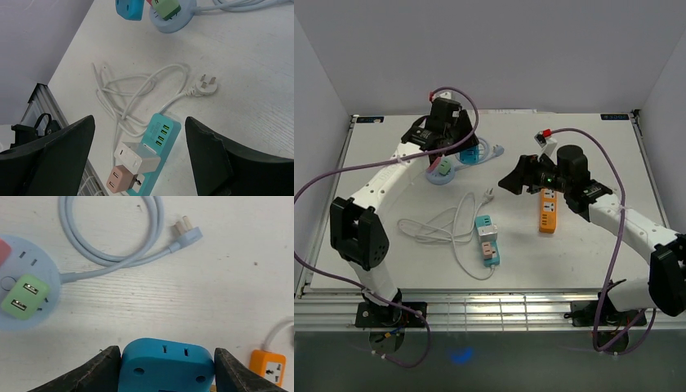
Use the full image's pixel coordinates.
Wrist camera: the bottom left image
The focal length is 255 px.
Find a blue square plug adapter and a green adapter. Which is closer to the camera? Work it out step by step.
Blue square plug adapter: pixel (162, 384), depth ≈ 14.5 cm
Green adapter: pixel (26, 296), depth ≈ 23.1 cm
Depths: 14.5 < 23.1
Closer: blue square plug adapter
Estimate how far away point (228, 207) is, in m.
0.392
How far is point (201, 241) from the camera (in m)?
0.379
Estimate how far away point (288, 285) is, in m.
0.454
